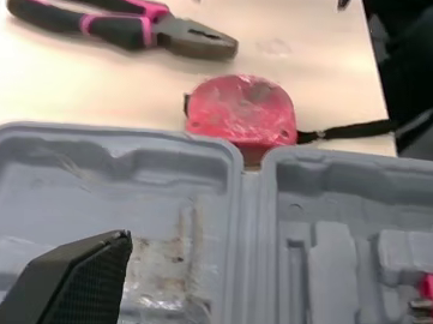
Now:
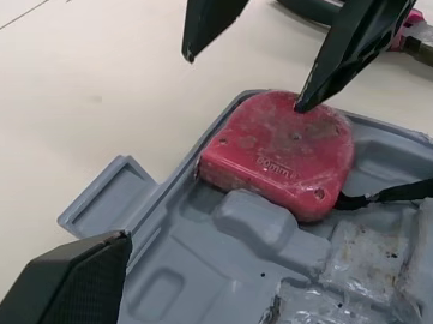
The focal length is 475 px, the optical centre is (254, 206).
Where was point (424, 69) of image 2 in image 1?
[183, 60]
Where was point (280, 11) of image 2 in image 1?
[21, 27]
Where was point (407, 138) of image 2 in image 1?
[169, 140]
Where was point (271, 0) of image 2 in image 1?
[9, 16]
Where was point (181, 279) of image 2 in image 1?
out of view
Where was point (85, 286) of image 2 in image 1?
on the gripper
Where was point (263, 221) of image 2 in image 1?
hidden
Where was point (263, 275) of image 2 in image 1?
hidden
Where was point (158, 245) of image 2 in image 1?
out of view
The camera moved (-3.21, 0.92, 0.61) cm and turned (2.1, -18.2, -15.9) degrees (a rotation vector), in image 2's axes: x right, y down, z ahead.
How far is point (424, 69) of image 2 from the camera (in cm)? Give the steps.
In image 1: (183, 60)
Lens distortion: small
Corrected for the turn = (183, 60) rotated by (-2.1, 18.2, 15.9) degrees = (374, 84)
Parallax in x = 374 - 424 = -50 px
Pixels from centre = 374 - 254 = 120 px
Depth = (focal length * move right - pixels from centre * move ahead) / parallax = (475 * (-3.21) - 120 * 0.61) / (-50) = (-1524.75 - 73.2) / (-50) = -1597.95 / (-50) = 32.0 cm
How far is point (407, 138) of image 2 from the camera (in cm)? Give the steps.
In image 1: (169, 140)
Lens distortion: small
Corrected for the turn = (169, 140) rotated by (-2.1, 18.2, 15.9) degrees = (338, 158)
Parallax in x = 338 - 407 = -69 px
Pixels from centre = 338 - 254 = 84 px
Depth = (focal length * move right - pixels from centre * move ahead) / parallax = (475 * (-3.21) - 84 * 0.61) / (-69) = (-1524.75 - 51.24) / (-69) = -1575.99 / (-69) = 22.8 cm
